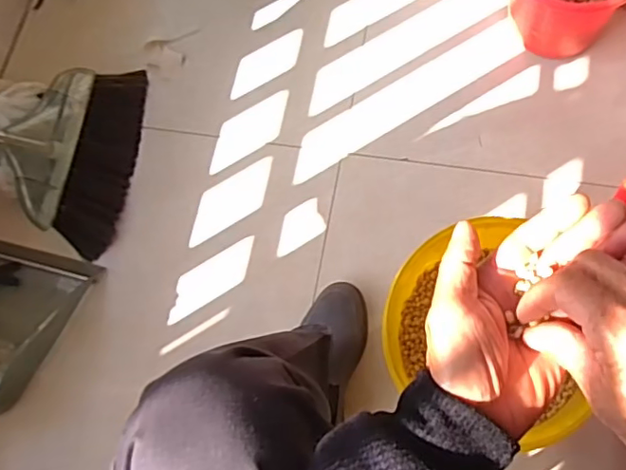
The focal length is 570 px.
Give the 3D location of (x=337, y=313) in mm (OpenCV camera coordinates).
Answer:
(41, 111, 815)

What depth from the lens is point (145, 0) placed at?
1101mm

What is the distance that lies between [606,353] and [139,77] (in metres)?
0.943

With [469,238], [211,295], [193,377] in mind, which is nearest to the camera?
[469,238]

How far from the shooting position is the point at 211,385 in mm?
362

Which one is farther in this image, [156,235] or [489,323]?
[156,235]

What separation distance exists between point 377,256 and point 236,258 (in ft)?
0.735

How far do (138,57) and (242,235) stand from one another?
0.375 metres

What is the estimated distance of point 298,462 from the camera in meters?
0.360

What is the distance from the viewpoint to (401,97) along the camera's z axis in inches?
38.37

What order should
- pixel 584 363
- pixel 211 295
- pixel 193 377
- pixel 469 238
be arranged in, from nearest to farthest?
1. pixel 584 363
2. pixel 469 238
3. pixel 193 377
4. pixel 211 295

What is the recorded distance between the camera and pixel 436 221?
894 millimetres

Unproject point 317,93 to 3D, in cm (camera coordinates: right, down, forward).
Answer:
(1.7, -24.3, 99.9)

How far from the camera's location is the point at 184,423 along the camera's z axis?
1.148 ft

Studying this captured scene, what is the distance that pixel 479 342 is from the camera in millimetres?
302

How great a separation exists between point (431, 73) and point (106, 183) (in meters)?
0.560

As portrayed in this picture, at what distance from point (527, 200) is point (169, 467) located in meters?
0.709

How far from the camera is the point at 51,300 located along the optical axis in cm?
96.3

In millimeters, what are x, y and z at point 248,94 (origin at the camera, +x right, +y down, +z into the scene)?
(-100, -241, 1021)

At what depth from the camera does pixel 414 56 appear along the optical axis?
100.4 centimetres

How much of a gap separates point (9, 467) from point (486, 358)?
0.984m

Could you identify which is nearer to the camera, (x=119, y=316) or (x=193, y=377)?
(x=193, y=377)

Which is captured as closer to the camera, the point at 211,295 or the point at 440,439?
the point at 440,439
